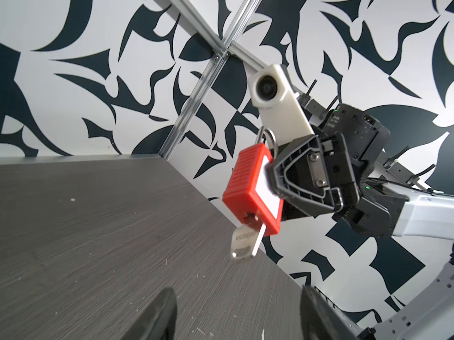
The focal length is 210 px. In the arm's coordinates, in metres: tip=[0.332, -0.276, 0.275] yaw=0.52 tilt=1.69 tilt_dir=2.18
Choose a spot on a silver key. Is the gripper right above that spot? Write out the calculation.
Silver key: pixel (248, 244)
Spot straight below the gripper: below the picture
Error right in the picture ≈ 0.000 m
Error up in the picture ≈ 0.024 m
Picture right, in the arm's axes = (cos(yaw), sin(yaw)) = (cos(0.52), sin(0.52)) = (0.868, 0.497)
Picture up, in the arm's axes = (-sin(yaw), cos(yaw)) = (-0.497, 0.868)
Move = error right · picture right + error up · picture up = 0.000 · (0.868, 0.497) + 0.024 · (-0.497, 0.868) = (-0.012, 0.021) m
Target = tip + move = (0.332, -0.276) + (-0.012, 0.021) = (0.320, -0.255) m
Length of the move = √((-0.012)² + 0.021²) = 0.024 m
Lined up (within 0.02 m)? 0.024 ≥ 0.02, so no
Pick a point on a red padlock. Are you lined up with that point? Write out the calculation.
Red padlock: pixel (248, 192)
Spot straight below the gripper: below the picture
Error right in the picture ≈ -0.014 m
Error up in the picture ≈ 0.029 m
Picture right, in the arm's axes = (cos(yaw), sin(yaw)) = (cos(0.52), sin(0.52)) = (0.868, 0.497)
Picture up, in the arm's axes = (-sin(yaw), cos(yaw)) = (-0.497, 0.868)
Move = error right · picture right + error up · picture up = -0.014 · (0.868, 0.497) + 0.029 · (-0.497, 0.868) = (-0.027, 0.018) m
Target = tip + move = (0.332, -0.276) + (-0.027, 0.018) = (0.305, -0.258) m
Length of the move = √((-0.027)² + 0.018²) = 0.032 m
Lined up (within 0.02 m)? 0.032 ≥ 0.02, so no
